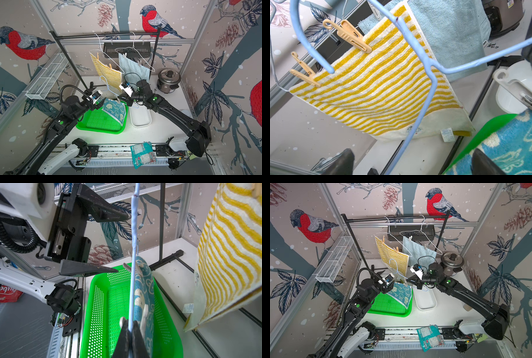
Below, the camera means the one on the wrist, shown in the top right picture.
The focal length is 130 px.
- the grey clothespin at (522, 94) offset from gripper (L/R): 10.9 cm to the right
